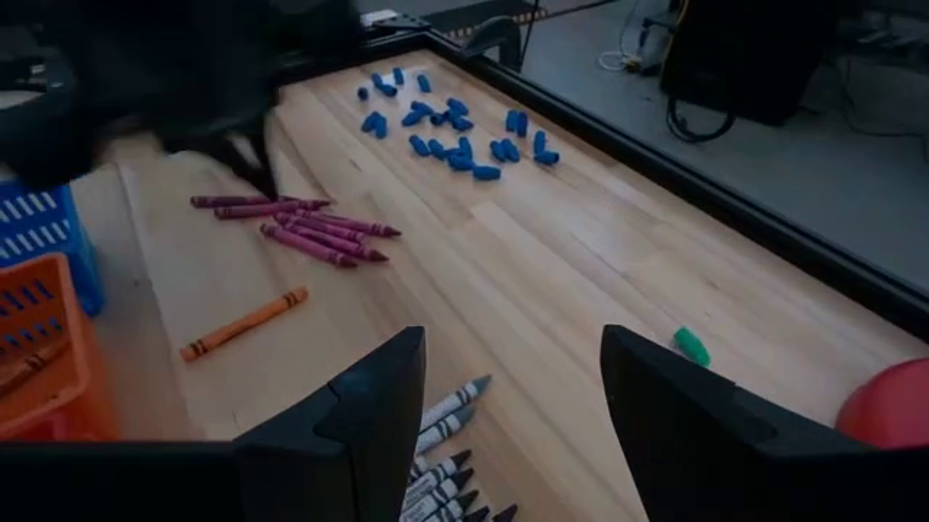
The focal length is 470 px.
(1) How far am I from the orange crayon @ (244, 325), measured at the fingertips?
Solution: about 25 cm
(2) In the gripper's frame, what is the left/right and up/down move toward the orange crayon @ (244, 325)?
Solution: 16 cm left, 9 cm down
